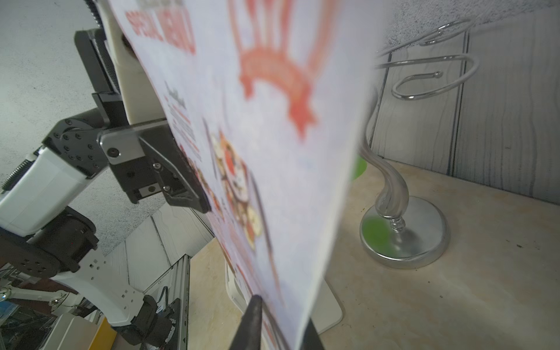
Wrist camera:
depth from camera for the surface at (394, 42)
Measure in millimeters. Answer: 356 mm
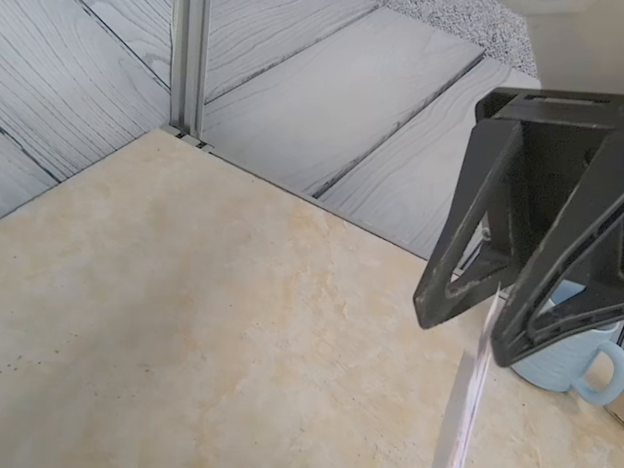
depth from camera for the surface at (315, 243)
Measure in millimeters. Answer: 583 mm
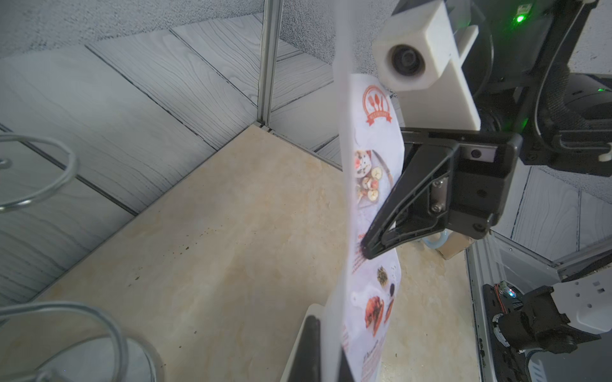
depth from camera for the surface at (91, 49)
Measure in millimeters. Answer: 253 mm
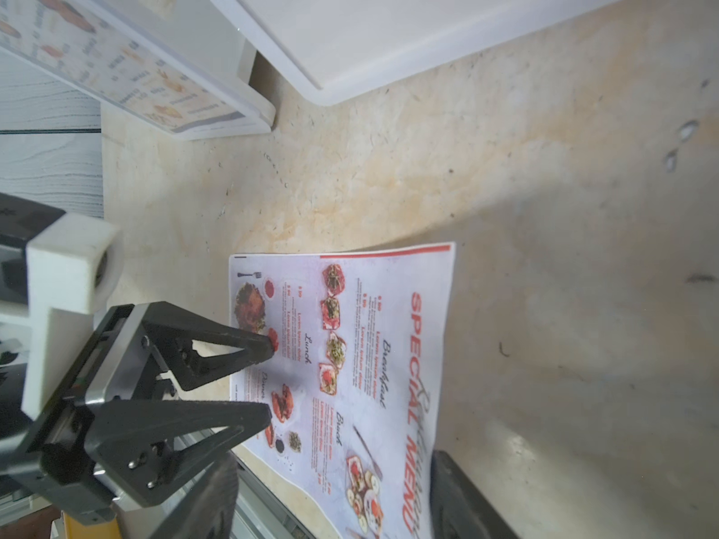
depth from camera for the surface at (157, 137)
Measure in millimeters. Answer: 326 mm
